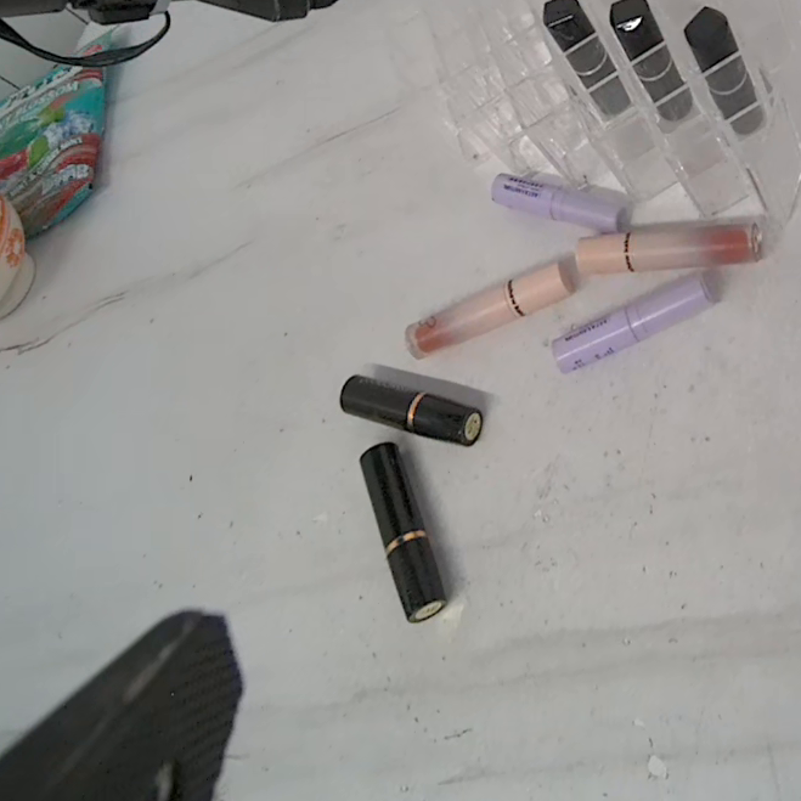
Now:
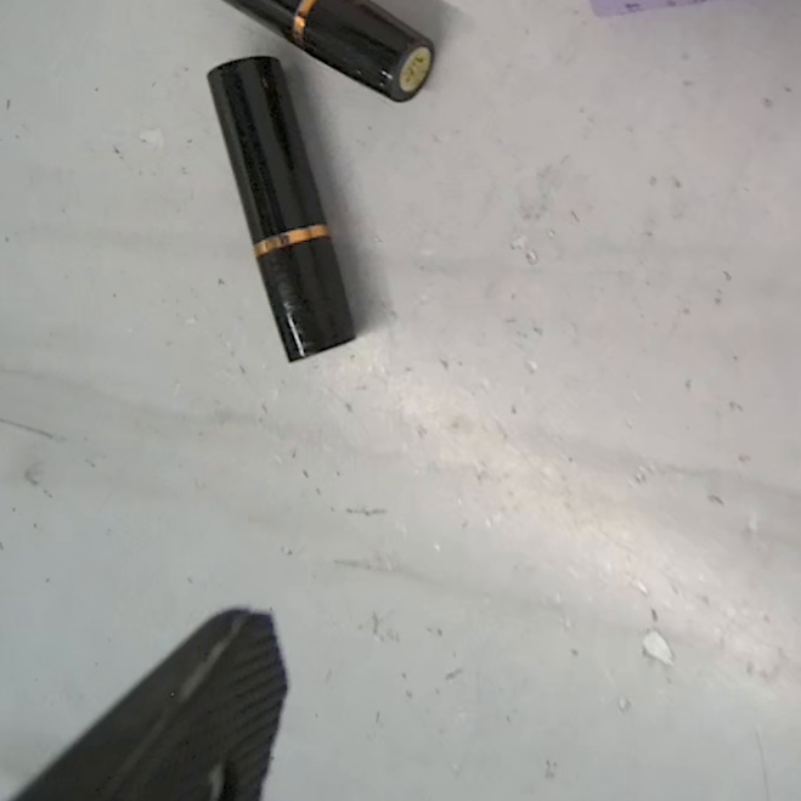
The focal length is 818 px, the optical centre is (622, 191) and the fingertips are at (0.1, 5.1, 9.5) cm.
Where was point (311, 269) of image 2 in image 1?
[417, 555]
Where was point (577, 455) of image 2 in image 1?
[587, 640]
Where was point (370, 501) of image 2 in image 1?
[459, 725]
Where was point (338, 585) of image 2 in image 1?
out of view
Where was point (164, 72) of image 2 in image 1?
[330, 475]
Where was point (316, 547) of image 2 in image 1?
[424, 777]
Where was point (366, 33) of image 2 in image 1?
[445, 412]
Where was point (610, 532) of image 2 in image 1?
[615, 689]
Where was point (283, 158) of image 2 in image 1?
[401, 495]
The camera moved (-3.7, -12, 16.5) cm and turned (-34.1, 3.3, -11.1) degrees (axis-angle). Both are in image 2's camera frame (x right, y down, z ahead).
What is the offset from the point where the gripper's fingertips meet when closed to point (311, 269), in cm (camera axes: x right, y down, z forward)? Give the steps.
In image 1: (417, 555)
Lens distortion: small, but non-square pixels can throw off triangulation
Depth: about 22.0 cm
Right of the camera = (x - centre x) * depth / focal length = (311 - 622) * 22.0 / 818 = -8.4 cm
Down from the camera = (y - centre y) * depth / focal length = (269 - 191) * 22.0 / 818 = 2.1 cm
Offset = (right, down, depth) - fingertips = (-8.4, 2.1, 22.0) - (0.1, 5.1, 9.5) = (-8.5, -3.0, 12.5) cm
Would the fingertips close on that exact spot? no
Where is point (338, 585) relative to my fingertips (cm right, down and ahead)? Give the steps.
In image 1: out of view, so can't triangulate
Depth: about 24.3 cm
Right of the camera: about -8.4 cm
Down from the camera: about 10.9 cm
Offset = (right, down, depth) - fingertips = (-8.4, 10.9, 24.3) - (0.1, 5.1, 9.5) = (-8.5, 5.8, 14.8) cm
Would the fingertips close on that exact spot? no
